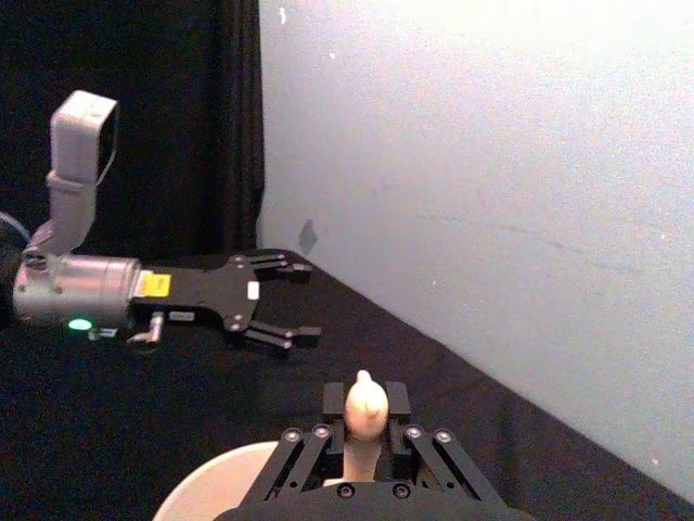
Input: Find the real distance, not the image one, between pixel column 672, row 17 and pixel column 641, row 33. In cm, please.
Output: 2.1 centimetres
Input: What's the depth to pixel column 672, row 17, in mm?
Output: 330 millimetres
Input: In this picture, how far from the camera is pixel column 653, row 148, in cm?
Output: 35.1 centimetres
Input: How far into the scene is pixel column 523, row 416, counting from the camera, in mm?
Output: 436 millimetres
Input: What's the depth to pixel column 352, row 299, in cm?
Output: 68.5 centimetres
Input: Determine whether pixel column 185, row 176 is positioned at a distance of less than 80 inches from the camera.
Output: yes
